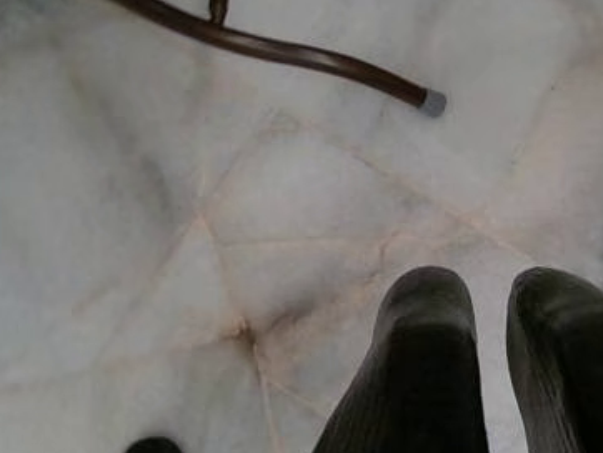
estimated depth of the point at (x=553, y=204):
25.9in
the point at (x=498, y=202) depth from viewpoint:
26.4in
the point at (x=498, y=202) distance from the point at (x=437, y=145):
3.5in
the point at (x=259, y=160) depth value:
29.4in
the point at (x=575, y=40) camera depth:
27.4in
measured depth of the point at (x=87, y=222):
30.8in
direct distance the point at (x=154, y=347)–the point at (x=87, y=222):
6.5in
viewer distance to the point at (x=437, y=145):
27.7in
